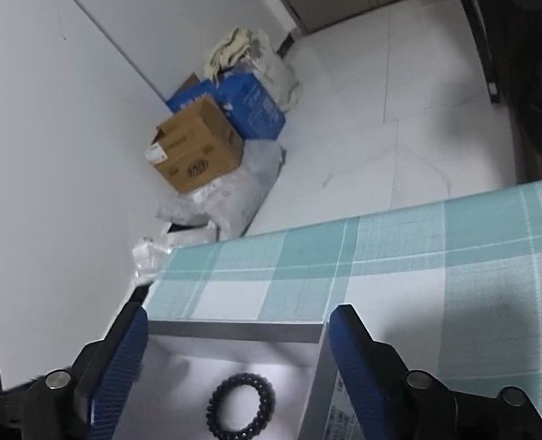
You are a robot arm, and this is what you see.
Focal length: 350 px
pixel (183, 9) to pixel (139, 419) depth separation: 46 inches
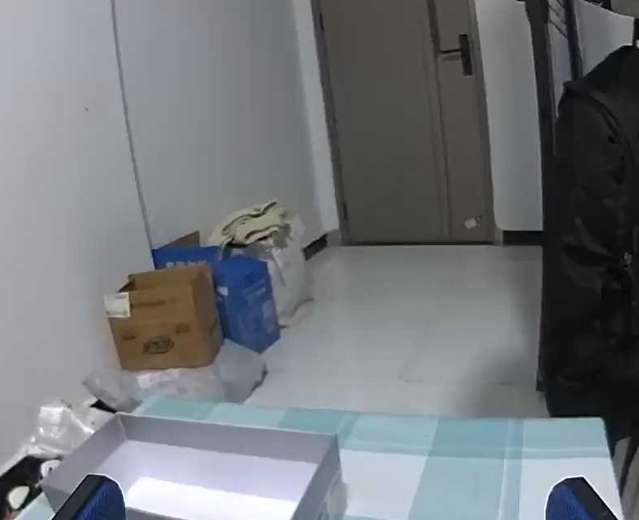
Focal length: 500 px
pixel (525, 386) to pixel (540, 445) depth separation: 32 inches
